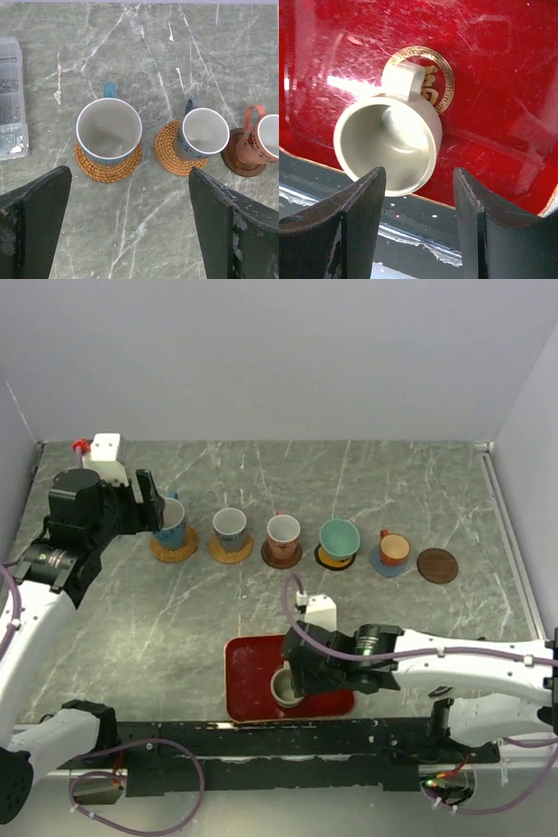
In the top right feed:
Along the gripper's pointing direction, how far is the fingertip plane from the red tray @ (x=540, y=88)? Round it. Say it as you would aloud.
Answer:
six centimetres
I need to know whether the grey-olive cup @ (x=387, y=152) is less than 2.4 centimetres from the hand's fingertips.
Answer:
no
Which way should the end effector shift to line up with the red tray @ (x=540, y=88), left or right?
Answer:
right
